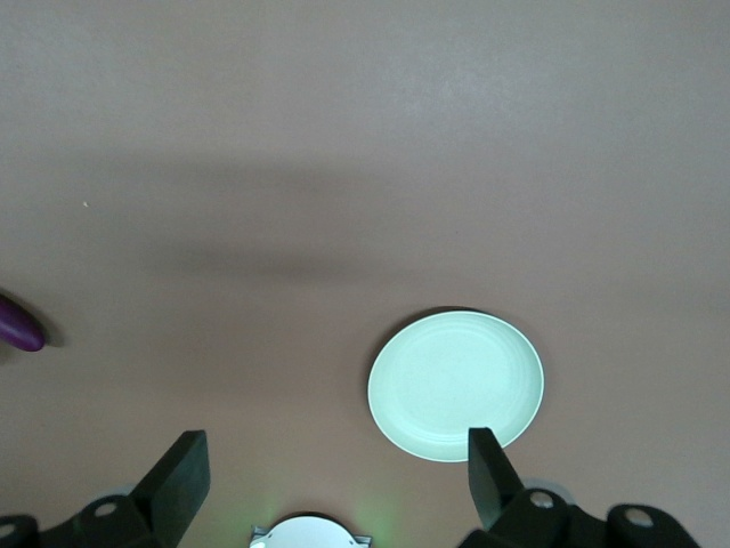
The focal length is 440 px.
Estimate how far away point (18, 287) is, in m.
0.558
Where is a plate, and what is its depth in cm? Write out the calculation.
Position in the image: (457, 371)
Edges: (372, 415), (537, 355)
Size in pixels = √((537 - 372)² + (415 - 355)²) = 176 px
Real size ≈ 22.7 cm
Depth = focal length · real size / size in pixels = 440 · 22.7 / 176 = 56.8 cm
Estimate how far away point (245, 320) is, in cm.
56.7
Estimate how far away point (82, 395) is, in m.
0.611
